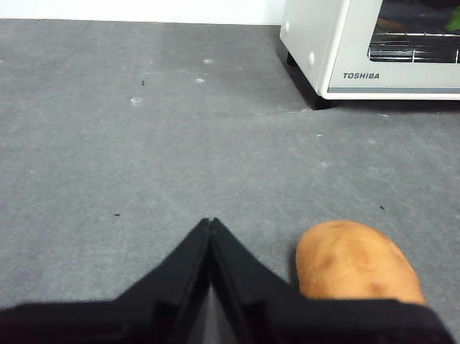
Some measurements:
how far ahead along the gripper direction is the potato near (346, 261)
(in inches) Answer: 2.1 inches
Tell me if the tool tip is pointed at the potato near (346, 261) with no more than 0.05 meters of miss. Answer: no
